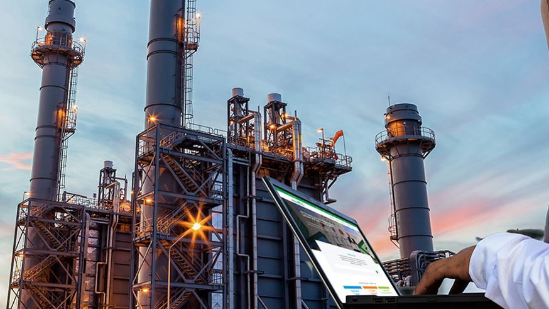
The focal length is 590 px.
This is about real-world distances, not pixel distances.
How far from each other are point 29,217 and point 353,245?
36992mm

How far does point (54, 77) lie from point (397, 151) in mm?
24060

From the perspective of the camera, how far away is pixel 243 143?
36442 mm

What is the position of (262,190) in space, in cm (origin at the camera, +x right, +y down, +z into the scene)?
(-69, 220, 3642)

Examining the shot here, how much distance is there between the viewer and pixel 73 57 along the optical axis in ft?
143

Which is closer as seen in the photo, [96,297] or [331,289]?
[331,289]

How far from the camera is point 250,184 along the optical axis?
115ft

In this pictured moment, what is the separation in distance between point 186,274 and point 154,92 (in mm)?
9726

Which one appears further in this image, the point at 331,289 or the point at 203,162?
the point at 203,162

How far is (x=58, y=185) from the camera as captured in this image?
40.7 metres

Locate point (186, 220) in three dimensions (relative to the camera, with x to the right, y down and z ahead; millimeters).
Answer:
(-4275, 3260, 29590)

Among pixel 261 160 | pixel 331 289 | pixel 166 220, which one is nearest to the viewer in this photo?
pixel 331 289

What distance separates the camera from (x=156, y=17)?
3387 cm

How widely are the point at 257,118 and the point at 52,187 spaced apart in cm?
1447

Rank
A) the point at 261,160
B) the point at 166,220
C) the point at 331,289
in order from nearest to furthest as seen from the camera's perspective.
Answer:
the point at 331,289 < the point at 166,220 < the point at 261,160

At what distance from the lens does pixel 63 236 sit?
39.0m

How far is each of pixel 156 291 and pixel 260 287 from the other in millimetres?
6755

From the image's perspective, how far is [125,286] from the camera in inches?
1567

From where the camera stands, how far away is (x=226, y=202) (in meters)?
30.2

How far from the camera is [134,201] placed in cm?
2981

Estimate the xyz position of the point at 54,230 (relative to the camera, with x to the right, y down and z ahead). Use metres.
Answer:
(-13.74, 4.79, 38.67)

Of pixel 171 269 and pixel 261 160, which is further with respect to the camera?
pixel 261 160

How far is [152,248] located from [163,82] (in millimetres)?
9290
